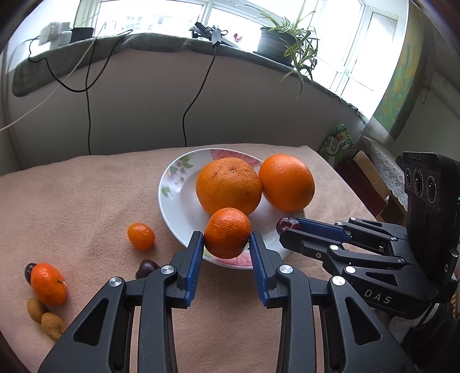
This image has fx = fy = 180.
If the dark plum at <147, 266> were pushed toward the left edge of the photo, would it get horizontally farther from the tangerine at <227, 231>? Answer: yes
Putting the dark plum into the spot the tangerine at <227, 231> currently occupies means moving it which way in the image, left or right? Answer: right
